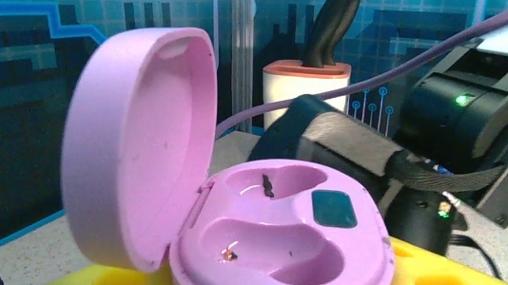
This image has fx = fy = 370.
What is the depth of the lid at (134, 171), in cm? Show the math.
Real span ≈ 3.7 cm
Opposite edges: (124, 267), (151, 29)
Apparent span = √((151 − 124)² + (267 − 29)²) = 240 px
Distance from the camera = focal length × real span ÷ apparent span = 370 × 3.7 ÷ 240 = 5.7 cm
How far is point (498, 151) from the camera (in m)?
0.174
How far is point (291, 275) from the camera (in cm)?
6.5
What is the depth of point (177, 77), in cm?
8.0
